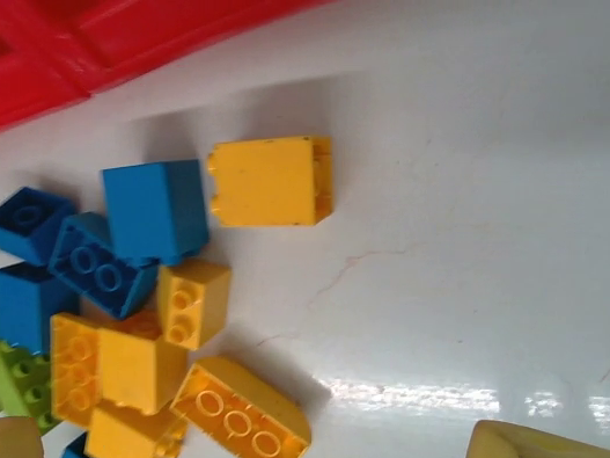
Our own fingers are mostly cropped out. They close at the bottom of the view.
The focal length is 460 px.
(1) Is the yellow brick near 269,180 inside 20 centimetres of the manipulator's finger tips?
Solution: Yes
